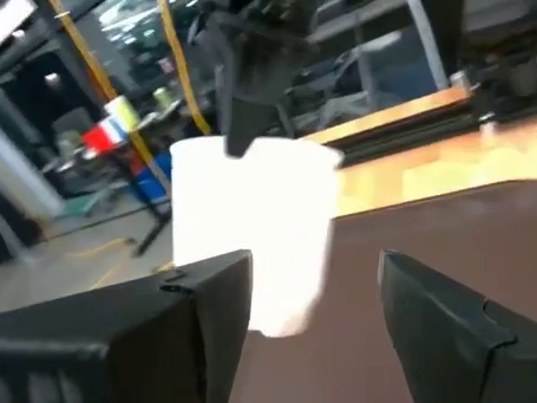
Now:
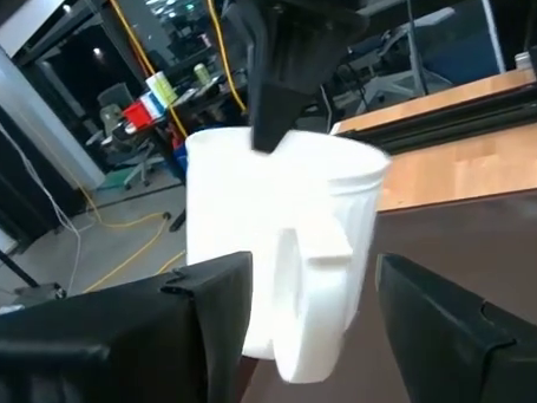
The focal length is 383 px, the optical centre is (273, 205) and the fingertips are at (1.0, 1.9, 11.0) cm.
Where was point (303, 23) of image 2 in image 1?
[264, 48]
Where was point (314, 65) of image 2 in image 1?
[276, 82]
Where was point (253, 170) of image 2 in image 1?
[230, 174]
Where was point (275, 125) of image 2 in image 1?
[245, 133]
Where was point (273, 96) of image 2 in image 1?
[242, 108]
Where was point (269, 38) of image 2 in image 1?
[236, 60]
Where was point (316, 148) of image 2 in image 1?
[284, 152]
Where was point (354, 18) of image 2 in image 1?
[305, 45]
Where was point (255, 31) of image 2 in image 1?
[224, 54]
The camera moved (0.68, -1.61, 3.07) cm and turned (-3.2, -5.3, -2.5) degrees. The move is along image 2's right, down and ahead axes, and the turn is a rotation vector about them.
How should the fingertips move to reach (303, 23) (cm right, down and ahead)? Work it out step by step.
Match in image 1: (264, 48)
Lens distortion: small
With the camera's turn undone = (264, 48) rotated by (3.2, 5.3, 2.5) degrees = (307, 22)
Parallax in x = 307 - 303 = 4 px, too small to triangulate
Depth by eye ≈ 18.1 cm
Right of the camera = (x - centre x) · depth / focal length = (303 - 273) · 18.1 / 383 = 1.4 cm
Down from the camera = (y - centre y) · depth / focal length = (23 - 205) · 18.1 / 383 = -8.6 cm
From the fingertips = (right, down, depth) - fingertips = (1.4, -8.6, 18.1) - (1.0, 1.9, 11.0) = (0.4, -10.5, 7.1) cm
Between the fingers? no
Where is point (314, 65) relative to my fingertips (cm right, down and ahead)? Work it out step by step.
Match in image 1: (276, 82)
Lens distortion: small
With the camera's turn undone = (276, 82) rotated by (3.2, 5.3, 2.5) degrees = (318, 58)
Parallax in y = 58 - 65 = -7 px, too small to triangulate
Depth by eye ≈ 19.0 cm
Right of the camera = (x - centre x) · depth / focal length = (314 - 273) · 19.0 / 383 = 2.0 cm
Down from the camera = (y - centre y) · depth / focal length = (65 - 205) · 19.0 / 383 = -6.9 cm
From the fingertips = (right, down, depth) - fingertips = (2.0, -6.9, 19.0) - (1.0, 1.9, 11.0) = (1.0, -8.8, 8.0) cm
Between the fingers? no
